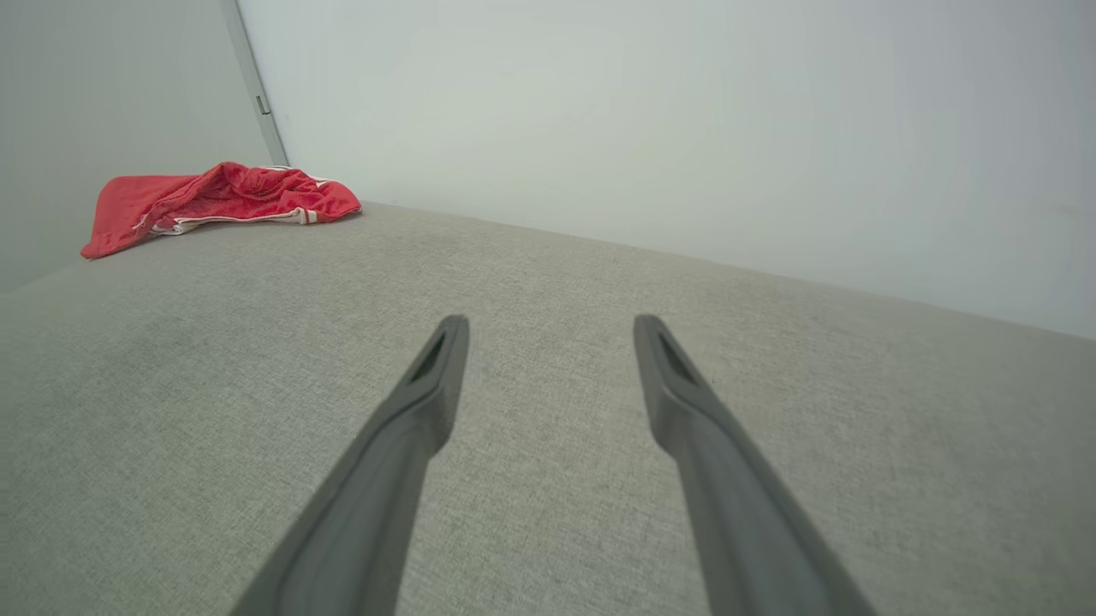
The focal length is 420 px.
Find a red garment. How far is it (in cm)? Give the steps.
Location: (150, 204)
Endpoints: (95, 219), (336, 182)
Size in the image = √((336 − 95)² + (219 − 182)²) = 244 px
True size ≈ 27.3 cm
Distance from the camera = focal length × true size ÷ size in the image = 420 × 27.3 ÷ 244 = 47.0 cm
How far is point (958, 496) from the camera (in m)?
0.197
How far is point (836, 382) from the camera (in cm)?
26.2
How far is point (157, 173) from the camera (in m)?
0.672
